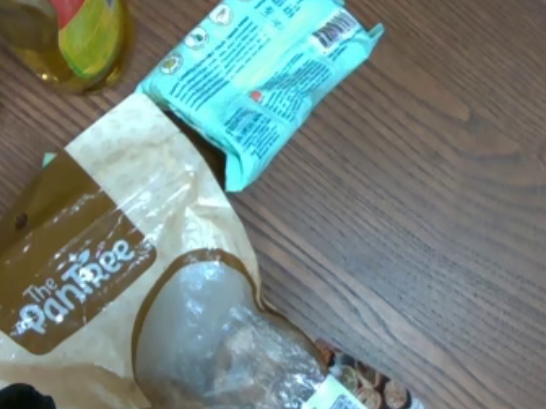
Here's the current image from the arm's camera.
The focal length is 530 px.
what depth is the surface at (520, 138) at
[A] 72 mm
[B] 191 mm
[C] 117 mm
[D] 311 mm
D
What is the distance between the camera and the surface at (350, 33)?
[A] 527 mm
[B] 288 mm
B
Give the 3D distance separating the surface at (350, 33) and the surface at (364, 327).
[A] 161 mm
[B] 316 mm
A
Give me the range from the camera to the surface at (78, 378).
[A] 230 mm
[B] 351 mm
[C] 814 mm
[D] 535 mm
A
